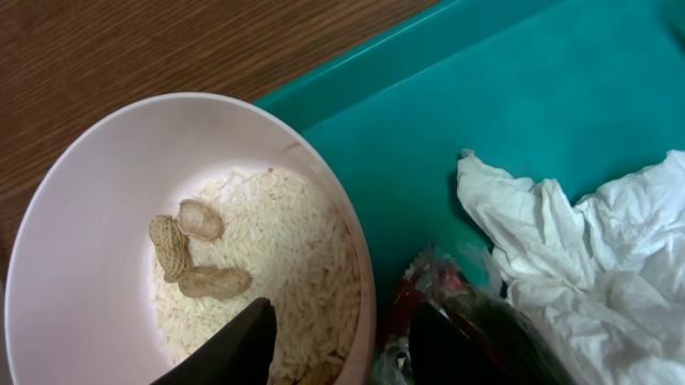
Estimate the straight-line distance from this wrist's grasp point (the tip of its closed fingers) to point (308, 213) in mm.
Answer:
42

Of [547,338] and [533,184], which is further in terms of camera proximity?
[533,184]

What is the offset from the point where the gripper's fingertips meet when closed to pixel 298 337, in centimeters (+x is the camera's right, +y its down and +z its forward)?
(-1.4, 1.4, 2.1)

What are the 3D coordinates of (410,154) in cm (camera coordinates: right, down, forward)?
(2.5, -1.5, 13.1)

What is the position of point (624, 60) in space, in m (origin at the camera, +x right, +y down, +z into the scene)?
(0.095, -0.045, 0.117)

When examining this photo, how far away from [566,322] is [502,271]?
0.026m

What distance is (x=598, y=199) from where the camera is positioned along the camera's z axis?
4.13 inches

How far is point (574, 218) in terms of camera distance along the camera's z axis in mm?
107

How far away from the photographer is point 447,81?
0.131 m

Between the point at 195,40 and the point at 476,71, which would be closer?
the point at 476,71

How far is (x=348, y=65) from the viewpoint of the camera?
12.7 cm

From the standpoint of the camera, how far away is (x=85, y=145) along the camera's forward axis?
0.111m

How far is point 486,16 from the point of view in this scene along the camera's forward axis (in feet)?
0.409

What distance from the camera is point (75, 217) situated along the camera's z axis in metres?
0.120

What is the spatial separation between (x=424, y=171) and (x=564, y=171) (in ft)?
0.154

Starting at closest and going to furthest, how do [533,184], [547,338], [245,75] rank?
1. [547,338]
2. [533,184]
3. [245,75]

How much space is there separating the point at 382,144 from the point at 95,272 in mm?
118

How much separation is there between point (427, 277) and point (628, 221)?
60 millimetres

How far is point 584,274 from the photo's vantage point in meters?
0.104

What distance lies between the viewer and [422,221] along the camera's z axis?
12.7 centimetres

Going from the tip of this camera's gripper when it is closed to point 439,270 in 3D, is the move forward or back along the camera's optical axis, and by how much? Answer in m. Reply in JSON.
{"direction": "forward", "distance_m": 0.024}

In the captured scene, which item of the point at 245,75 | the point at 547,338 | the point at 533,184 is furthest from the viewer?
the point at 245,75

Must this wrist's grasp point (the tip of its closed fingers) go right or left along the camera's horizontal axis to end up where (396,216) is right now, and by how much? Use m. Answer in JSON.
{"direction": "right", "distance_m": 0.021}

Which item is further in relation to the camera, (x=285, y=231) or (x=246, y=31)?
(x=246, y=31)

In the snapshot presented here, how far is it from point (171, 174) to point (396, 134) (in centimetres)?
8.9

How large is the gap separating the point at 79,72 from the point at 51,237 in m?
0.109

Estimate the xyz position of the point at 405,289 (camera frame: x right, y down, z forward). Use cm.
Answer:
(2.1, 3.3, 12.1)
